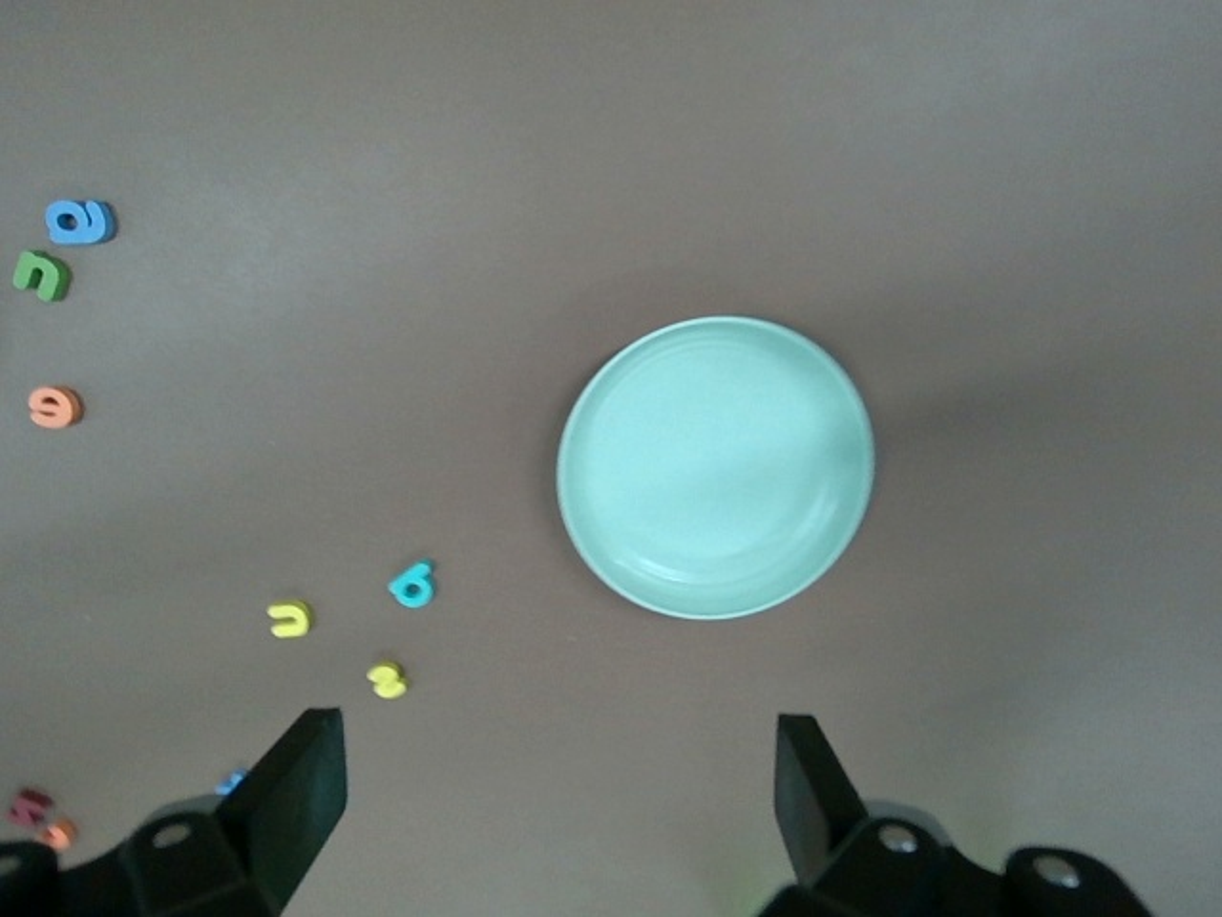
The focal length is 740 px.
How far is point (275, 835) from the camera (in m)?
0.12
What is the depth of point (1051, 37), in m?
0.42
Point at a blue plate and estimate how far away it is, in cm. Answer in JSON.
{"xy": [715, 469], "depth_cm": 48.6}
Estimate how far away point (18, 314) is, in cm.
44.5
